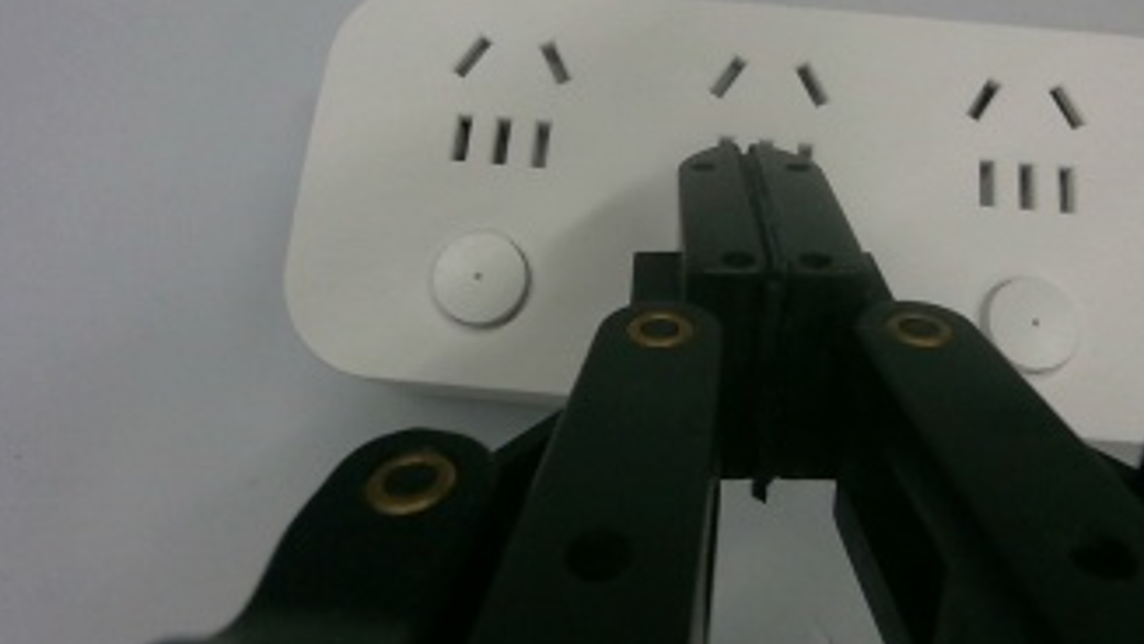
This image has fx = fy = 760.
Gust hitting the power strip on its outward-facing side: would it move right or left in the photo? Format: JSON

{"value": "left"}

Coming at the round button at column 481, row 274 from the same side as the power strip: is that the right or left in the camera image? Format: JSON

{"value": "right"}

